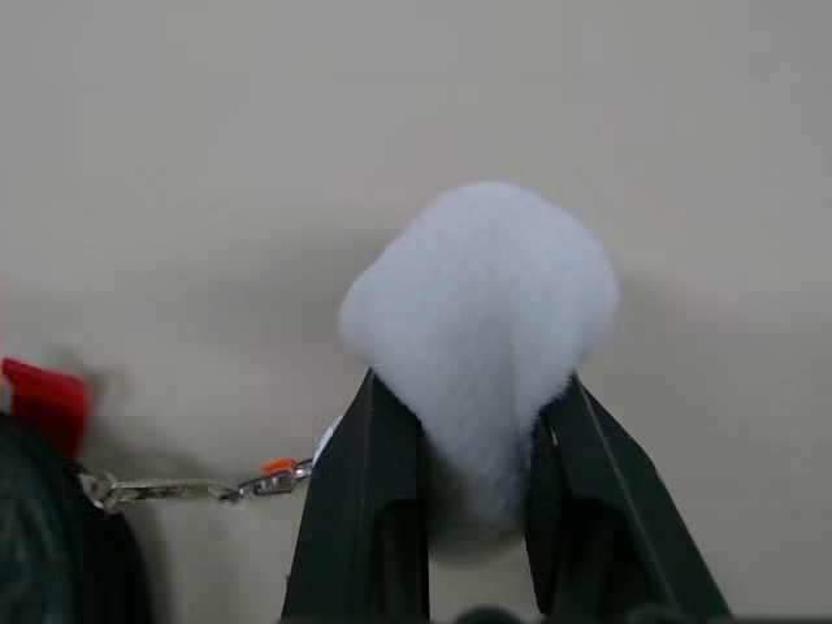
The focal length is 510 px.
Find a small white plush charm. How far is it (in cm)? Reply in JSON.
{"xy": [481, 308], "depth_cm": 6.5}
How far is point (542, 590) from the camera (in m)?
0.064
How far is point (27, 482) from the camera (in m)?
0.102
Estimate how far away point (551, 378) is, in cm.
6.5
